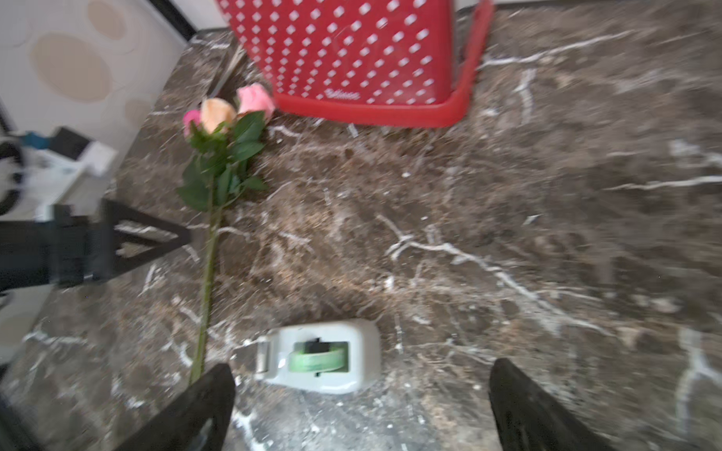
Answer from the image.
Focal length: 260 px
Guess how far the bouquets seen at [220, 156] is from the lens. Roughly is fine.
Maybe 38 cm.
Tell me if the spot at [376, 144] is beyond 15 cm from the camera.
yes
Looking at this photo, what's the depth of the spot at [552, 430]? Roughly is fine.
About 7 cm.
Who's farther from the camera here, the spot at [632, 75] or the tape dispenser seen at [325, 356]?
I'd go with the spot at [632, 75].
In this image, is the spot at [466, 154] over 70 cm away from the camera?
no
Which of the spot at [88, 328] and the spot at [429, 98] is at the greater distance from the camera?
It would be the spot at [88, 328].
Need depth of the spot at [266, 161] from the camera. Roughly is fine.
About 40 cm.
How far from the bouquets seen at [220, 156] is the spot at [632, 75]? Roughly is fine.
About 50 cm, straight-line.
